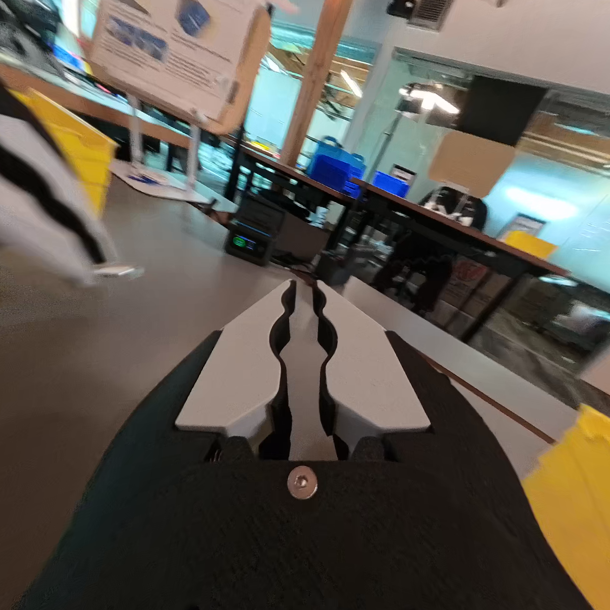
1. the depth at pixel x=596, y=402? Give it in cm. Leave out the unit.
248.2
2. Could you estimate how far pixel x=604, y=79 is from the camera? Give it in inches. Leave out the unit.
93.5
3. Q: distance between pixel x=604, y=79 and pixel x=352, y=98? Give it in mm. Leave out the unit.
2705
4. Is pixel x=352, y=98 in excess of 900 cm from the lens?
no
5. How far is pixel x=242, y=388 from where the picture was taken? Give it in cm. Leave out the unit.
7.4
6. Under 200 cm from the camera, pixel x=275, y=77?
no
